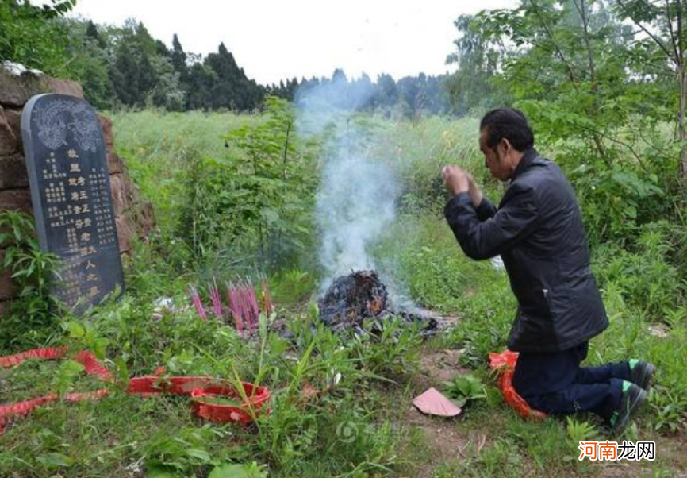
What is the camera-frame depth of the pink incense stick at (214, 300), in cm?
439.6
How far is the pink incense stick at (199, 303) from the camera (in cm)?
418.8
